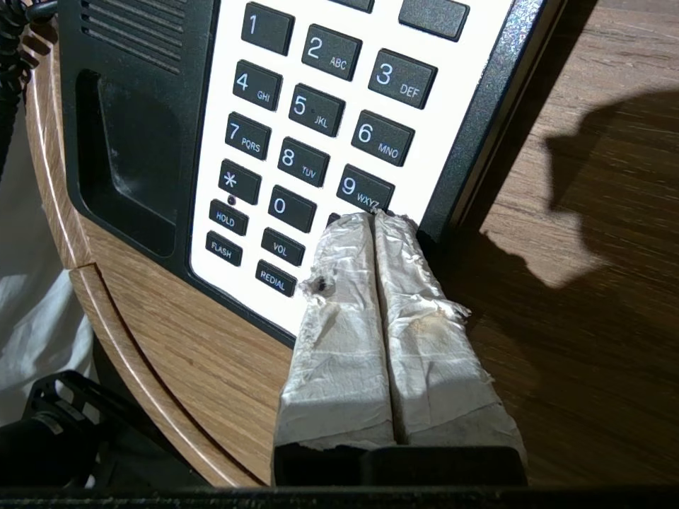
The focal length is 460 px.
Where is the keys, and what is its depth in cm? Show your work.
Pixel: (300, 151)
Edges: (280, 152), (325, 172)
Size in pixels = sqrt((325 - 280)^2 + (172 - 152)^2) = 49 px
Real size ≈ 1.5 cm
Depth = focal length * real size / size in pixels = 460 * 1.5 / 49 = 14.1 cm
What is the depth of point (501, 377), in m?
0.15
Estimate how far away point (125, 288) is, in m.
0.23
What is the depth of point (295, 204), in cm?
13.6
